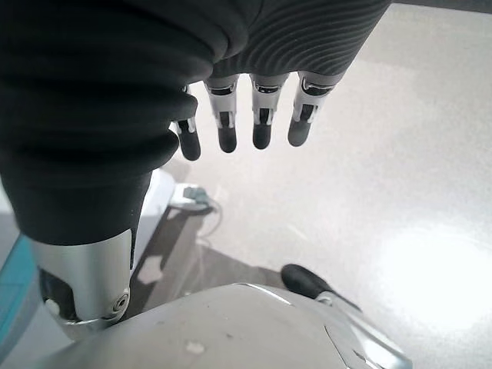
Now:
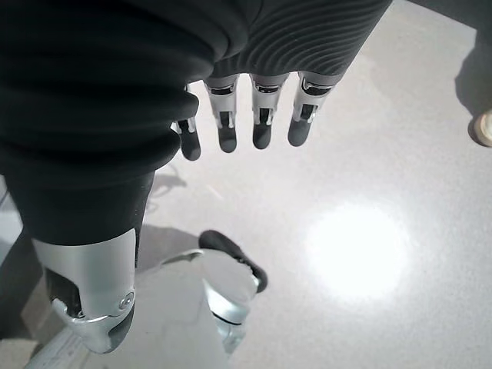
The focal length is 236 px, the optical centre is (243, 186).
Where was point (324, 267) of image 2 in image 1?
[429, 301]
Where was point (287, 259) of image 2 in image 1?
[381, 292]
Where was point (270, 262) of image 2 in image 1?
[362, 296]
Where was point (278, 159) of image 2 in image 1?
[354, 185]
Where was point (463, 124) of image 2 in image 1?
out of view
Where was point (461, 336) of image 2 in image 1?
out of view
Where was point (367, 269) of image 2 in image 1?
[482, 300]
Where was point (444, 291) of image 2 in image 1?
out of view
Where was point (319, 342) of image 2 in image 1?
out of view
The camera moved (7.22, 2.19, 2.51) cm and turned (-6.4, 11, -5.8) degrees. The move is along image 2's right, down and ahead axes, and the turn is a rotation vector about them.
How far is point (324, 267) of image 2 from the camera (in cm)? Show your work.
Same point in image 1: (429, 301)
Lens distortion: small
Without the rotation = (429, 301) rotated by (6.4, -11, 5.8) degrees = (349, 273)
Parallax in x = 349 - 324 = 25 px
Pixels from centre = 349 - 243 = 106 px
Depth = (focal length × move right - pixels from centre × move ahead) / parallax = (236 × 7.22 - 106 × 2.51) / 25 = (1703.92 - 266.06) / 25 = 1437.86 / 25 = 57.5 cm
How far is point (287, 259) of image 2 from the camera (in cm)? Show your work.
Same point in image 1: (381, 292)
Lens distortion: small
Without the rotation = (381, 292) rotated by (6.4, -11, 5.8) degrees = (313, 264)
Parallax in x = 313 - 287 = 26 px
Pixels from centre = 313 - 243 = 70 px
Depth = (focal length × move right - pixels from centre × move ahead) / parallax = (236 × 7.22 - 70 × 2.51) / 26 = (1703.92 - 175.7) / 26 = 1528.22 / 26 = 58.8 cm
